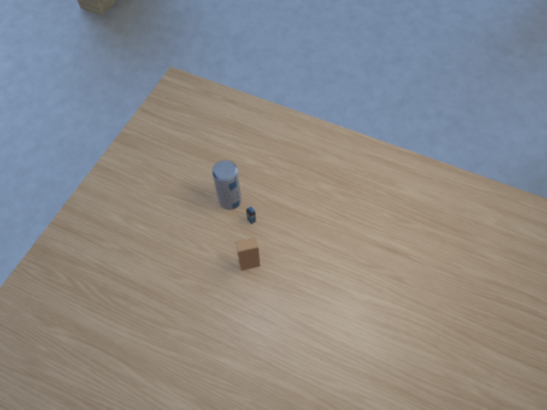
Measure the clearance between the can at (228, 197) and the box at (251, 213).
3.8 cm
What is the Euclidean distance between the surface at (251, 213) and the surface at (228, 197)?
6.2 cm
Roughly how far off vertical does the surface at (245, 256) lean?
0 degrees
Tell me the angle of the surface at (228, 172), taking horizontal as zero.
1 degree
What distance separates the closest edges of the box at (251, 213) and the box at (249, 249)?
8.0 cm
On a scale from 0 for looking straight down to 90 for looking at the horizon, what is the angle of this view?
29 degrees
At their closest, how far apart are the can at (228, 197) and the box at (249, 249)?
12.6 cm
